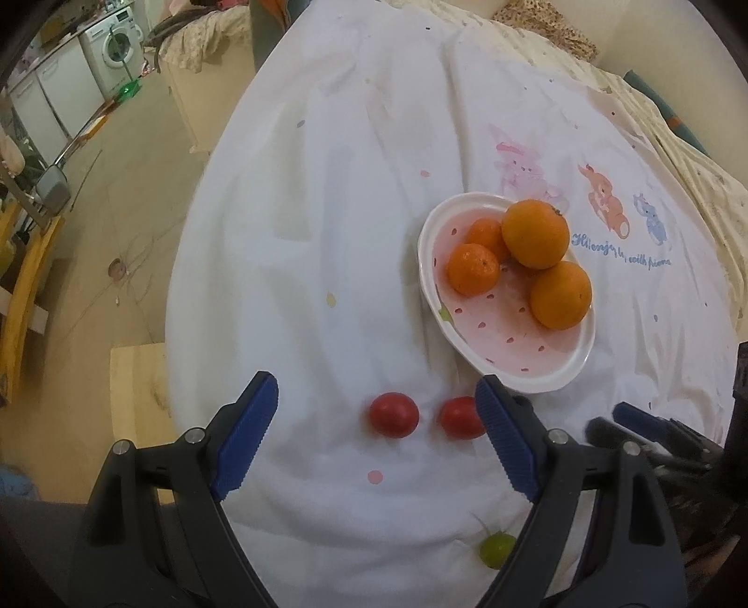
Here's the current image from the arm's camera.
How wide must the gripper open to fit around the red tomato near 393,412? around 3.2 cm
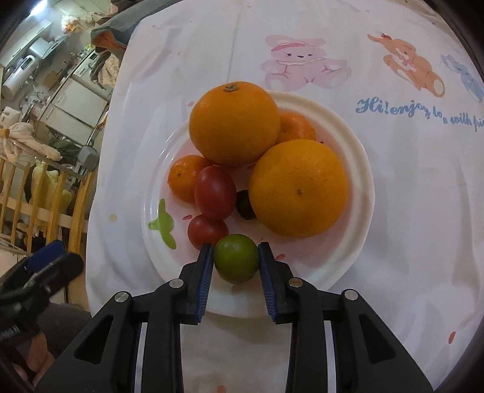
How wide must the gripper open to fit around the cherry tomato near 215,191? around 3.0 cm
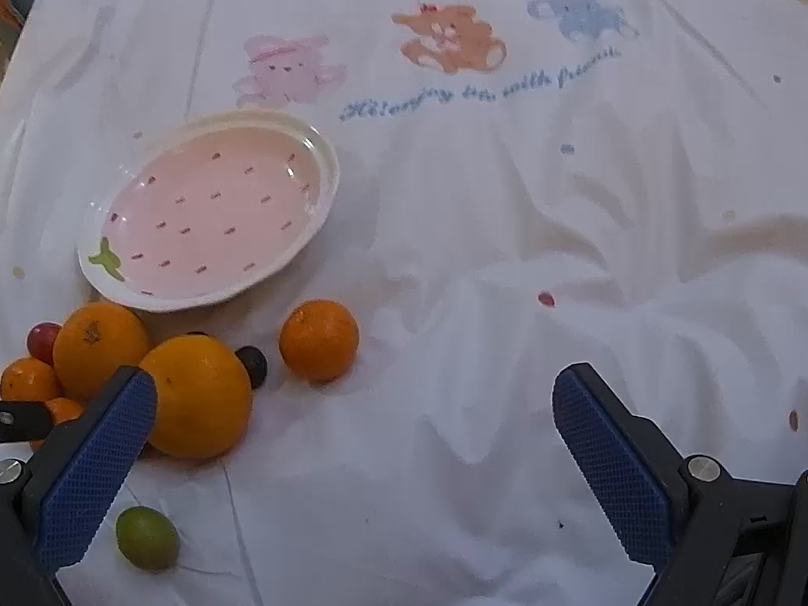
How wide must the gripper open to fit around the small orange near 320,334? around 4.1 cm
